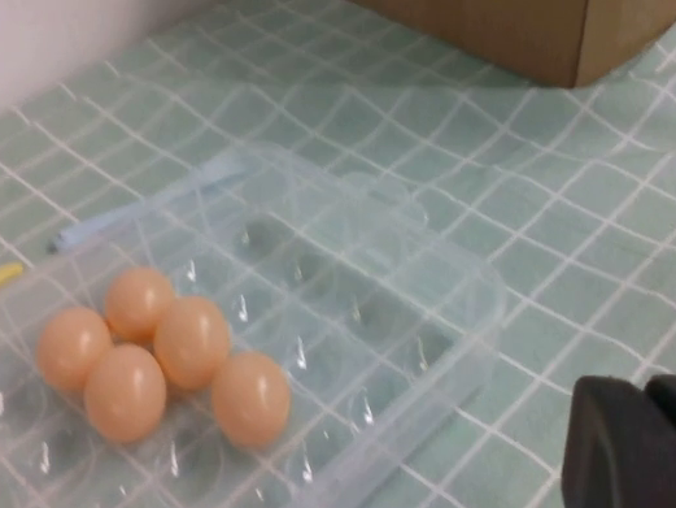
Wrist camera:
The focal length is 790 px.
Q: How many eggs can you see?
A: There are five eggs.
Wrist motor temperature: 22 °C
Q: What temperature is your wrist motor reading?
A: 22 °C
Q: Depth reading at pixel (543, 429)? No need to be exact.
A: Seen from the camera, pixel (543, 429) lies at a depth of 42 cm.
Q: What distance separates pixel (480, 138) from the camera? No need to be exact.
A: Pixel (480, 138) appears at a camera distance of 63 cm.
Q: How far does the cardboard box located at (504, 1) lie from the point of view of this shot? No need to be exact.
A: The camera's distance to the cardboard box located at (504, 1) comes out to 67 cm.
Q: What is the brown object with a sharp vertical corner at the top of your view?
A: A cardboard box
Q: Please tell me the depth of pixel (335, 420) as seen from the camera. No need to be exact.
A: Measured from the camera, pixel (335, 420) is 44 cm away.
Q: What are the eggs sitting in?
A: The eggs are in a clear plastic tray.
